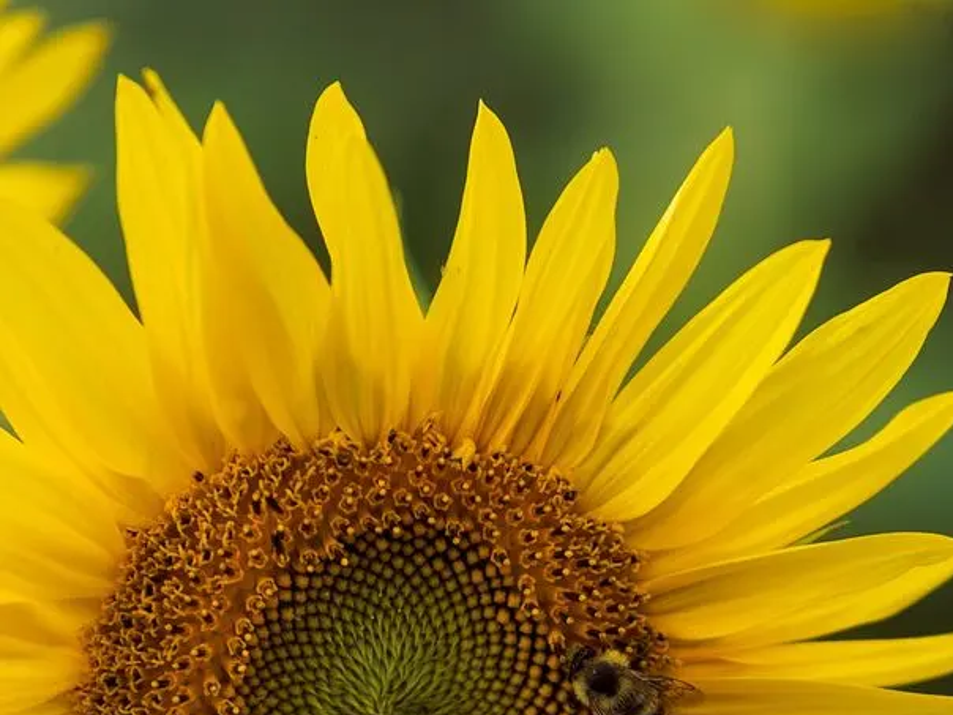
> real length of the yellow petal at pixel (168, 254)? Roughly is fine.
~0.05 meters
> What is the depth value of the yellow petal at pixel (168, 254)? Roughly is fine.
~0.32 meters
